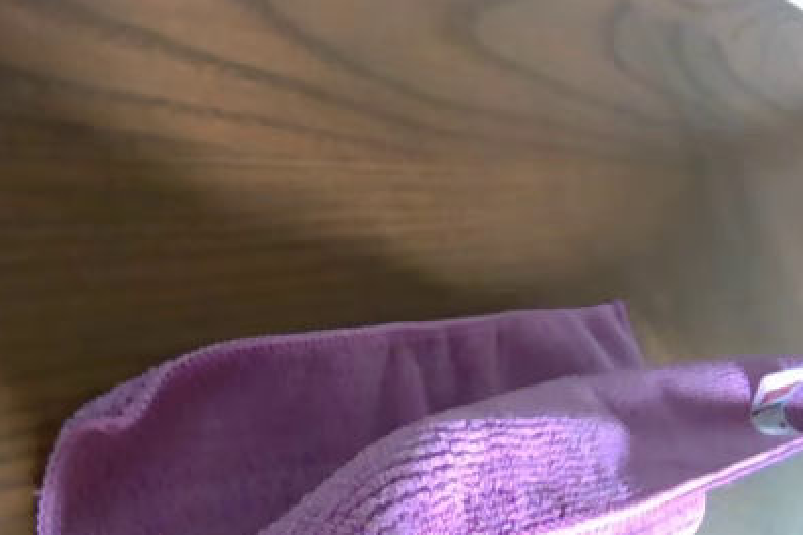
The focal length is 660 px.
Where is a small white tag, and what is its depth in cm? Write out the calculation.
Position in the image: (781, 383)
Edges: (773, 433), (785, 371)
Size in pixels = √((785 - 773)² + (433 - 371)²) = 63 px
True size ≈ 2.5 cm
Depth = focal length · true size / size in pixels = 660 · 2.5 / 63 = 26.2 cm
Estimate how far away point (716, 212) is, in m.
0.443
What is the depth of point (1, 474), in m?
0.149
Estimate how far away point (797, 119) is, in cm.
58.7
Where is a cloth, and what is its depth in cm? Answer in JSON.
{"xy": [253, 511], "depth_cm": 18.5}
